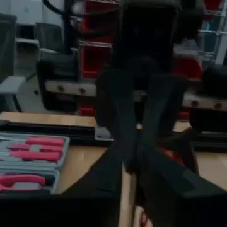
measured fingertip distance to the grey tool tray located at column 11, row 162:
37.4 centimeters
